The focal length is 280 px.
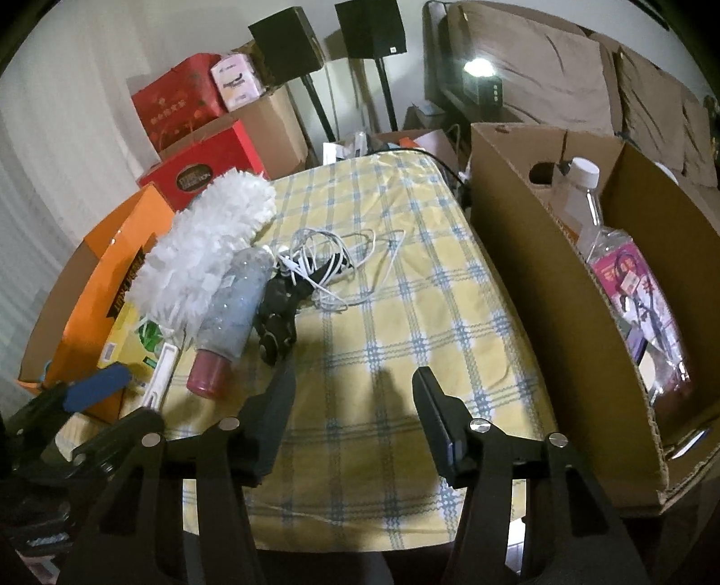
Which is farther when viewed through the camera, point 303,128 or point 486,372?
point 303,128

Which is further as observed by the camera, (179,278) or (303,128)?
(303,128)

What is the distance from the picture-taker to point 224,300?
186 mm

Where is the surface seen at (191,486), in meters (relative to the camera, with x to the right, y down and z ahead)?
(-0.114, 0.132, 0.128)

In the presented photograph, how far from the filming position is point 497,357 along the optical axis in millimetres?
149

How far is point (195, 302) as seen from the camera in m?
0.178

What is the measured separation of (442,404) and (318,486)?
0.304 ft

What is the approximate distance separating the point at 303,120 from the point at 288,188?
0.747 m

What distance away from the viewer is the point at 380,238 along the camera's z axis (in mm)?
235

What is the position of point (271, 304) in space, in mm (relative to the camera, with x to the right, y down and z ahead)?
(-60, 8, 183)

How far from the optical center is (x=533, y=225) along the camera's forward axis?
15.4 cm

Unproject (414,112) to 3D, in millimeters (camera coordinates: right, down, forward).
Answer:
(213, -691, 892)

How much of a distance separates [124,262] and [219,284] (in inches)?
5.77

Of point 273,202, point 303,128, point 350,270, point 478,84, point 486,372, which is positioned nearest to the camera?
point 486,372

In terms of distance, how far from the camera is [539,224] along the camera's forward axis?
0.476ft

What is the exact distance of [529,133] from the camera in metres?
0.230

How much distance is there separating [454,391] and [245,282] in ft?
0.532

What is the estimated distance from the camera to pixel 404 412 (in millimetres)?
143

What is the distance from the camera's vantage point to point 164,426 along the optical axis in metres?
0.161

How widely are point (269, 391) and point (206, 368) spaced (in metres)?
0.096

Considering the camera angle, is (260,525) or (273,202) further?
(273,202)

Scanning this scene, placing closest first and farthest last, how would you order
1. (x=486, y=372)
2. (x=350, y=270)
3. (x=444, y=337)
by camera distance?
(x=486, y=372), (x=444, y=337), (x=350, y=270)

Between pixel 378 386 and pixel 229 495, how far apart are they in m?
0.118
